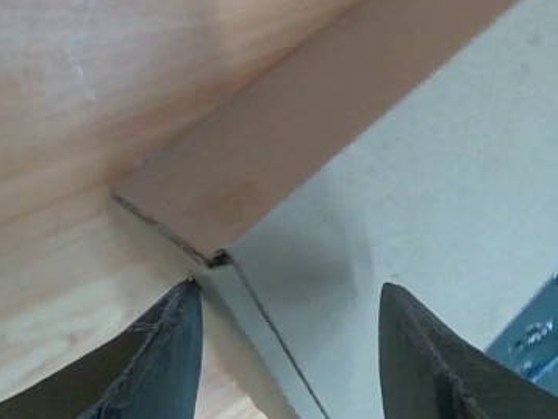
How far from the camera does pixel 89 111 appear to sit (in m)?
0.159

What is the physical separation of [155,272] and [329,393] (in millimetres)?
57

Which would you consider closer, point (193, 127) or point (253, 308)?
point (253, 308)

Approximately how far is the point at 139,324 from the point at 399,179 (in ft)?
0.225

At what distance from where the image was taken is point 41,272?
0.537ft

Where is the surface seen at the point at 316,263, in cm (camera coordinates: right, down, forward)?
(0.8, 1.2, 14.5)

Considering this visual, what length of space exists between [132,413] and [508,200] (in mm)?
130

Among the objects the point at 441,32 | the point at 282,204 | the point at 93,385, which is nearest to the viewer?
the point at 93,385

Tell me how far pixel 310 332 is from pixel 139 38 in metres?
0.079

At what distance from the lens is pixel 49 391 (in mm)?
86

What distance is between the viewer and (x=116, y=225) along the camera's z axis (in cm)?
17.2

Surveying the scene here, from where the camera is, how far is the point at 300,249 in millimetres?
141

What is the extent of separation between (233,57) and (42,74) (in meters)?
0.049

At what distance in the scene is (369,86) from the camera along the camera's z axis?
0.157 metres

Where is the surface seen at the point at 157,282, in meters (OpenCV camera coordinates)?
(-0.033, 0.020, 0.184)

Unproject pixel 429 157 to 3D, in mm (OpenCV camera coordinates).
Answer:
(35, -12, 156)

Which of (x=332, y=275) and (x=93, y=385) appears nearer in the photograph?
(x=93, y=385)

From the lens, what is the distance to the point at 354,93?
0.515 ft

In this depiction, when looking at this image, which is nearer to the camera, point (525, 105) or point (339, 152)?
point (339, 152)

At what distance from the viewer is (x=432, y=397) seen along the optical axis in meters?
0.086

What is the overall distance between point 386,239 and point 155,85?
0.221ft

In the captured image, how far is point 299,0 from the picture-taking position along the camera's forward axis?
0.183m

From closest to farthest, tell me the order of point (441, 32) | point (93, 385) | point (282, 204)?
point (93, 385) → point (282, 204) → point (441, 32)
